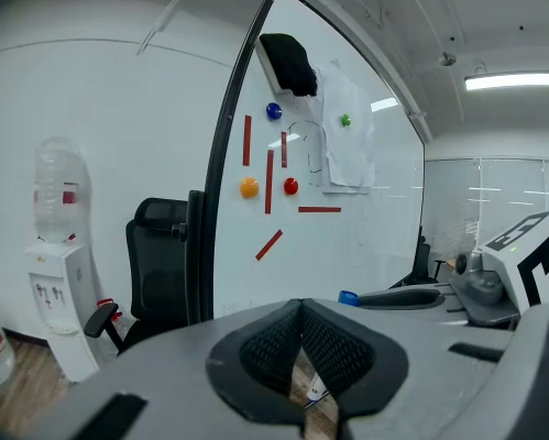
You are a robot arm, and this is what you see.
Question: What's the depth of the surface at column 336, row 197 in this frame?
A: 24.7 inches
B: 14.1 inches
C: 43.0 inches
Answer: B: 14.1 inches

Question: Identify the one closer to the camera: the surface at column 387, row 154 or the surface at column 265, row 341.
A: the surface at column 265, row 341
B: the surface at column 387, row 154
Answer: A: the surface at column 265, row 341

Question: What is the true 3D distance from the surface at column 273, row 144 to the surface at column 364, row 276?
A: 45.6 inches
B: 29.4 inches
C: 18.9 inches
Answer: C: 18.9 inches

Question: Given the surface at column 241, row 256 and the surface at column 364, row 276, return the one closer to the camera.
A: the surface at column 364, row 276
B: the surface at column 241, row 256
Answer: B: the surface at column 241, row 256

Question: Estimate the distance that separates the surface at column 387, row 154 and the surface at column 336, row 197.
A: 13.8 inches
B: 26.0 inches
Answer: A: 13.8 inches

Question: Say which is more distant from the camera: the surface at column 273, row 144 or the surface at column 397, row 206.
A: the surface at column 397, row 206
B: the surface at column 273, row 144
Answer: A: the surface at column 397, row 206

